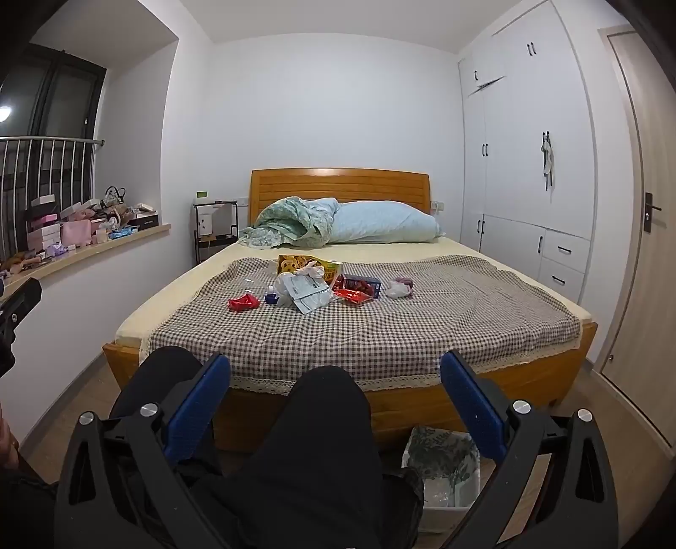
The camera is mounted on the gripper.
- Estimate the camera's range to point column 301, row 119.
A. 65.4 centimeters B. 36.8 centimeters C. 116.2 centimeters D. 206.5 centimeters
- D
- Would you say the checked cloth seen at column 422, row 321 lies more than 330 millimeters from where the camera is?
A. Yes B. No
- A
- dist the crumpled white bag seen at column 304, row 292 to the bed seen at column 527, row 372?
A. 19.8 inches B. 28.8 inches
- B
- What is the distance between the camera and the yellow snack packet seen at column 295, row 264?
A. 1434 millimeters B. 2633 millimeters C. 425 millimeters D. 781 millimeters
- D
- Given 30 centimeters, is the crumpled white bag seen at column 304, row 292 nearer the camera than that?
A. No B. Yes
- A
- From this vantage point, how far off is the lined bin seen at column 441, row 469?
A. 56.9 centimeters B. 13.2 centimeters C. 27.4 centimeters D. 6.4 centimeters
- A
